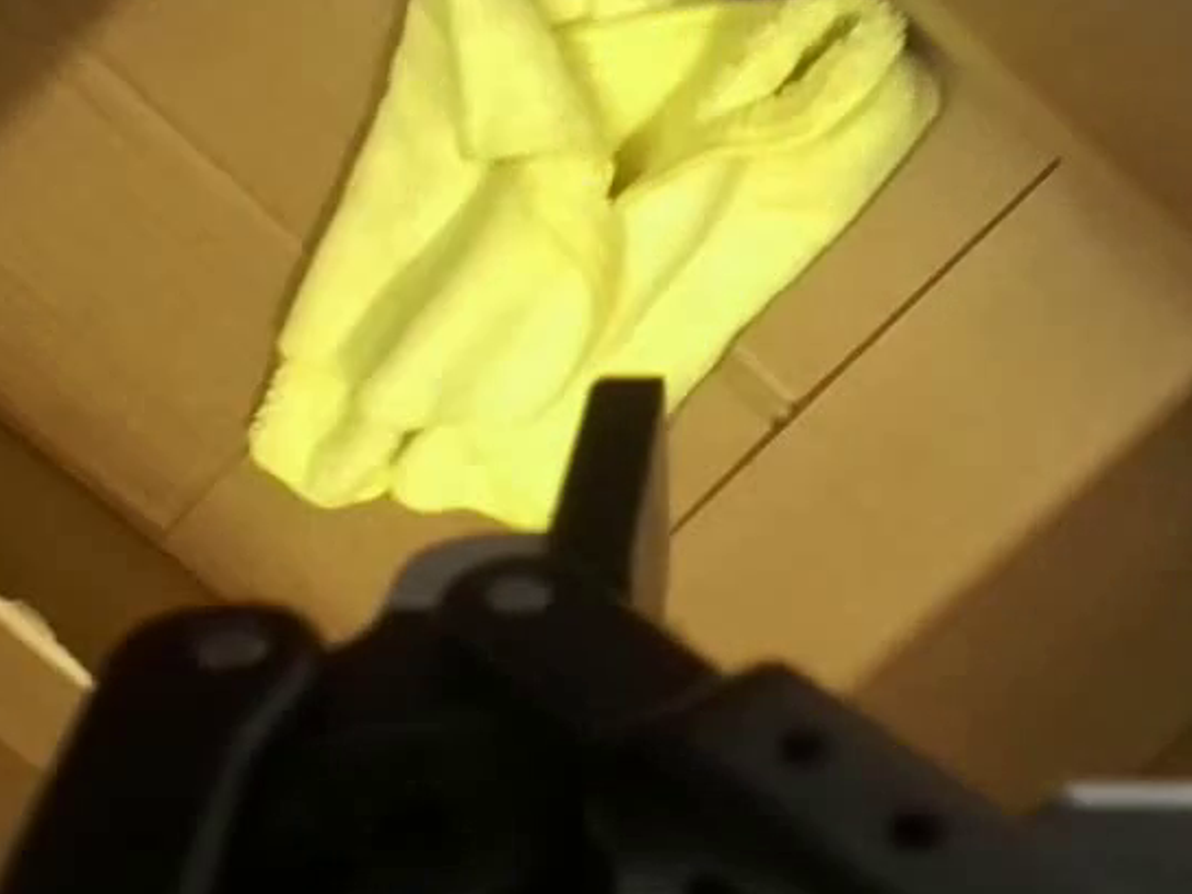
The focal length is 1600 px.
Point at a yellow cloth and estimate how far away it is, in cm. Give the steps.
Pixel: (641, 134)
Endpoints: (359, 157), (764, 305)
Apparent size = sqrt((764 - 359)^2 + (305 - 157)^2) = 431 px
Physical size ≈ 12.0 cm
Distance = focal length * physical size / apparent size = 1600 * 12.0 / 431 = 44.5 cm
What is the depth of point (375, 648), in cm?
11.7
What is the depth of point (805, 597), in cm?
51.2
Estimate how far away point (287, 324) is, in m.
0.47
